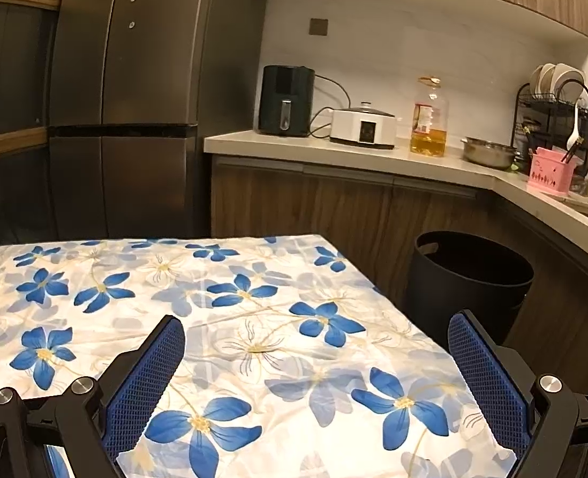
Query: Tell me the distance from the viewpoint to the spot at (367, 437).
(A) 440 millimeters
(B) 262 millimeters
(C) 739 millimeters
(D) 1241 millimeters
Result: B
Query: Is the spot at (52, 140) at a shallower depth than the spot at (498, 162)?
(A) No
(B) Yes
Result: B
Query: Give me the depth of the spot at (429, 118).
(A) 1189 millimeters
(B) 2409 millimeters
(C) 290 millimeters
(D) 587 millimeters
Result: A
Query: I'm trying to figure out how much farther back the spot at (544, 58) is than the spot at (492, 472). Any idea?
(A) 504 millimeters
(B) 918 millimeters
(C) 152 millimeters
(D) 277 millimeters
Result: B
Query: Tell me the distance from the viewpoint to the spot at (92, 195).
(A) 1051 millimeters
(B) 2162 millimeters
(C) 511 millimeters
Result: A
